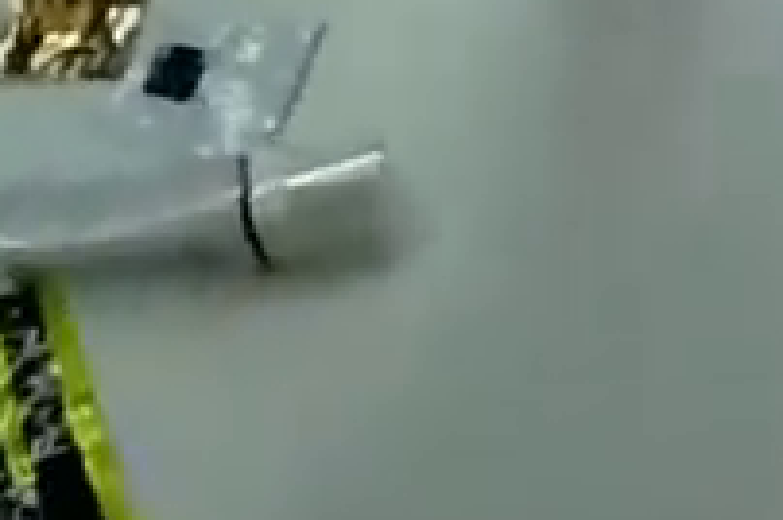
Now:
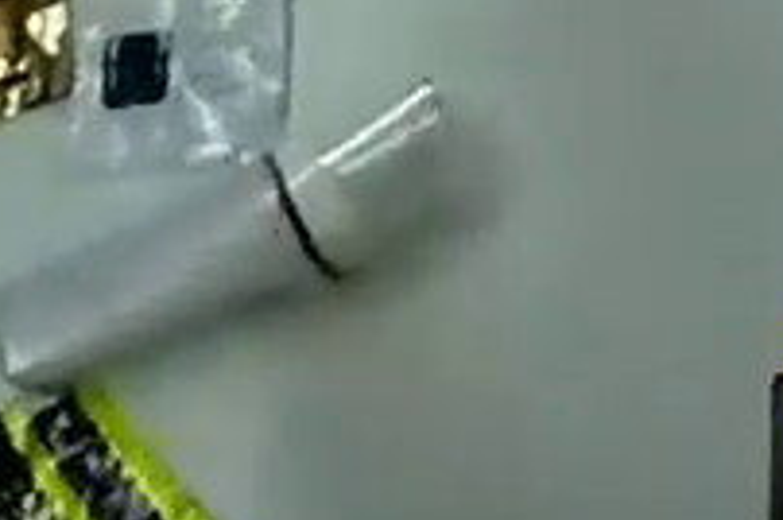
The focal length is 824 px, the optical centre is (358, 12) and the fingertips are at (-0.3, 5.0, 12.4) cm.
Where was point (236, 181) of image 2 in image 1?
[215, 172]
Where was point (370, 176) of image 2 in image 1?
[313, 200]
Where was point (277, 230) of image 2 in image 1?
[231, 215]
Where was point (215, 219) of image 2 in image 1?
[188, 193]
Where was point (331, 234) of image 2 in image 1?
[270, 232]
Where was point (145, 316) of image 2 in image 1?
[111, 244]
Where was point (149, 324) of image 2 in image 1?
[112, 251]
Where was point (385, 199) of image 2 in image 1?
[321, 220]
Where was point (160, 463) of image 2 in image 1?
[80, 361]
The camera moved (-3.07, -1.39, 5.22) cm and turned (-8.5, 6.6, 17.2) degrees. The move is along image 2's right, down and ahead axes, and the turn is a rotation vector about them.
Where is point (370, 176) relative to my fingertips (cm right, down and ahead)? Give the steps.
Same point in image 1: (313, 200)
Lens distortion: small
With the camera's turn undone = (313, 200) rotated by (8.5, -6.6, -17.2) degrees = (259, 96)
Disparity in x = 259 - 370 = -111 px
Pixels from centre = 259 - 358 = -99 px
Depth = (focal length · move right - pixels from centre · move ahead) / disparity = (824 · (-3.07) - (-99) · 5.22) / (-111) = (-2529.68 - (-516.78)) / (-111) = -2012.9 / (-111) = 18.1 cm
Right of the camera = (x - centre x) · depth / focal length = (370 - 358) · 18.1 / 824 = 0.3 cm
Down from the camera = (y - centre y) · depth / focal length = (176 - 12) · 18.1 / 824 = 3.6 cm
From the fingertips = (right, down, depth) - fingertips = (0.3, 3.6, 18.1) - (-0.3, 5.0, 12.4) = (0.6, -1.4, 5.7) cm
Between the fingers? no
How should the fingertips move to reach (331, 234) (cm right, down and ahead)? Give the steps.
Same point in image 1: (270, 232)
Lens distortion: small
With the camera's turn undone = (270, 232) rotated by (8.5, -6.6, -17.2) degrees = (228, 139)
Disparity in x = 228 - 331 = -103 px
Pixels from centre = 228 - 358 = -130 px
Depth = (focal length · move right - pixels from centre · move ahead) / disparity = (824 · (-3.07) - (-130) · 5.22) / (-103) = (-2529.68 - (-678.6)) / (-103) = -1851.08 / (-103) = 18.0 cm
Right of the camera ≈ -0.6 cm
Down from the camera ≈ 5.0 cm
From the fingertips = (right, down, depth) - fingertips = (-0.6, 5.0, 18.0) - (-0.3, 5.0, 12.4) = (-0.3, 0.0, 5.6) cm
Between the fingers? no
